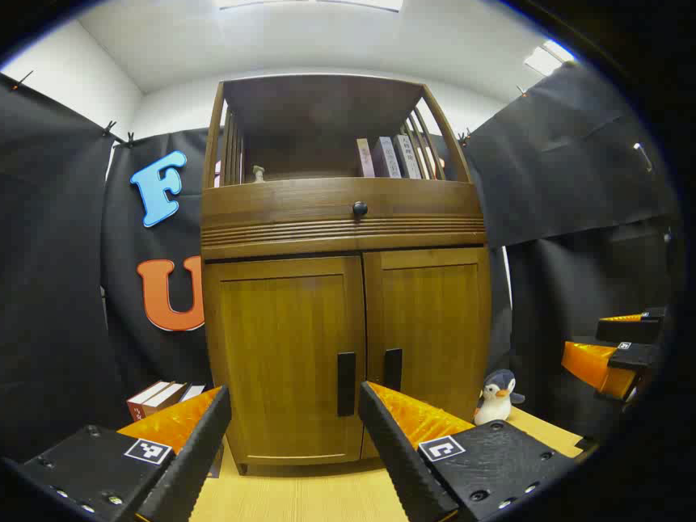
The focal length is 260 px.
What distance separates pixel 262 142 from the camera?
77.4cm

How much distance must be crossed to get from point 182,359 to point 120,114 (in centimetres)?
174.8

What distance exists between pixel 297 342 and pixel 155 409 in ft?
1.094

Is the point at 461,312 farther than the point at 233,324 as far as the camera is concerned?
Yes

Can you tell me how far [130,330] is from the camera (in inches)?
26.11

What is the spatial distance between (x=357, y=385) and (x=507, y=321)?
3.723 ft

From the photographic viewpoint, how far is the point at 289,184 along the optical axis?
0.420 metres

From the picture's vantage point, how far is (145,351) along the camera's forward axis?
67.5 centimetres

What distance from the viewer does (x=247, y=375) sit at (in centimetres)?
37.1

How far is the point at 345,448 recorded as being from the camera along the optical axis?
391 mm

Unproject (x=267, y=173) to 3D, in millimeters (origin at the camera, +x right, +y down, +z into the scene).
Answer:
(-251, -333, 777)

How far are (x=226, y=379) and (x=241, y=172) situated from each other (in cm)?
62.4

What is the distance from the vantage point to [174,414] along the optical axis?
3.24 inches

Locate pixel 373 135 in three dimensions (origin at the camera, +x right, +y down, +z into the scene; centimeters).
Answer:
(10.6, -49.2, 80.1)

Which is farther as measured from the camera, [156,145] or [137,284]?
[156,145]

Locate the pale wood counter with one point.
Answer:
(302, 506)

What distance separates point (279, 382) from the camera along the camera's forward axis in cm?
38.1

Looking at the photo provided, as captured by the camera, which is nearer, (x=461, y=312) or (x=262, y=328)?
(x=262, y=328)
